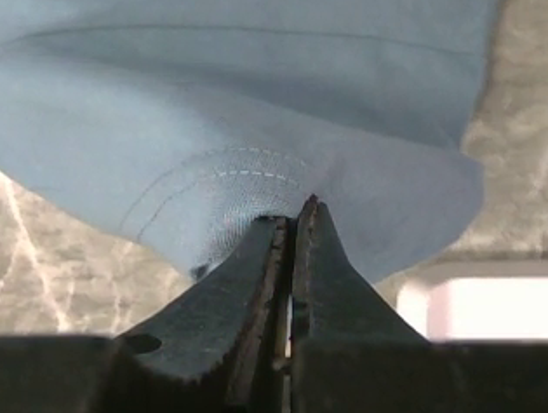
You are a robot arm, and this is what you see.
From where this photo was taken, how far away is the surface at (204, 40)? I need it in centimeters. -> approximately 28.3 cm
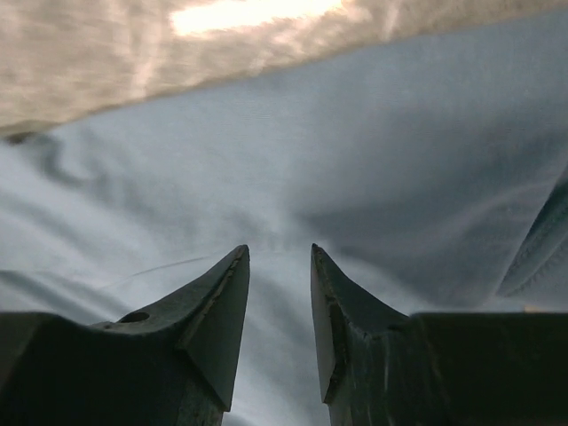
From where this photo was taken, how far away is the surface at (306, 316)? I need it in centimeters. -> approximately 20.3 cm
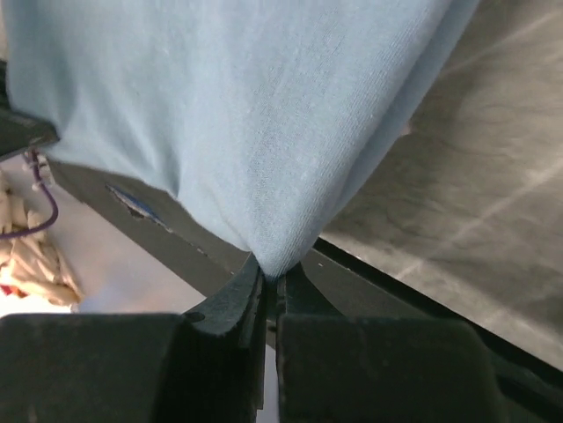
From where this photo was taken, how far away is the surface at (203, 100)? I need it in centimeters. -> approximately 16.7 cm
